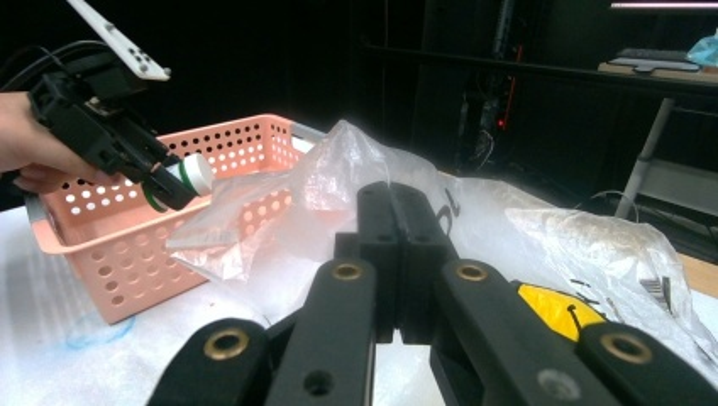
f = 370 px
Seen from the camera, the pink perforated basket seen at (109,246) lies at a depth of 10.6 inches.
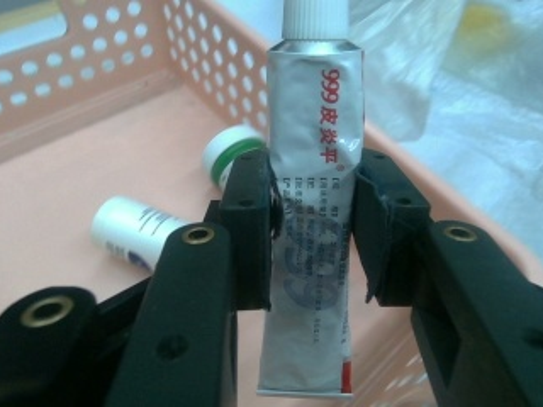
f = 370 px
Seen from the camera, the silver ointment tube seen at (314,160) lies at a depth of 3.7 inches.
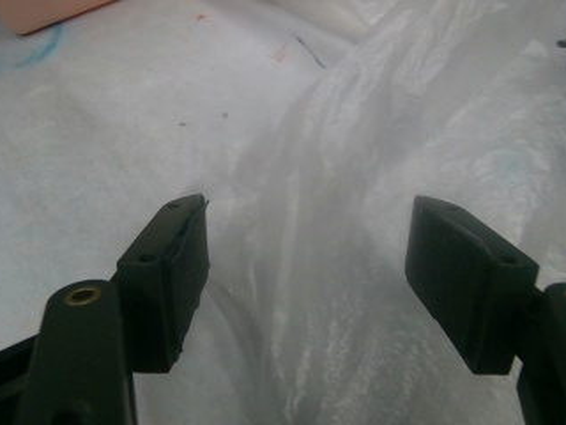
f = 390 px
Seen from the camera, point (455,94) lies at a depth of 5.5 inches.
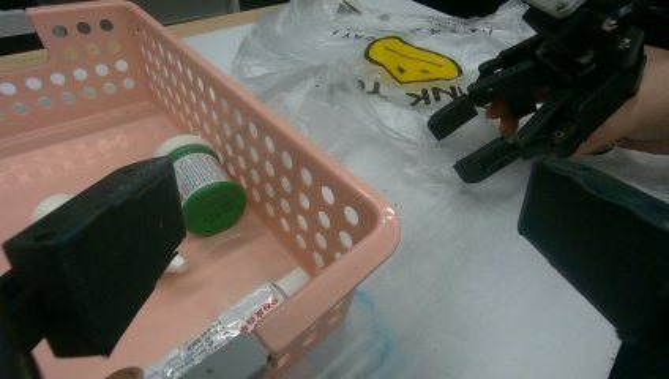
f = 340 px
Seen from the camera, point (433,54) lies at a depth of 16.7 inches.
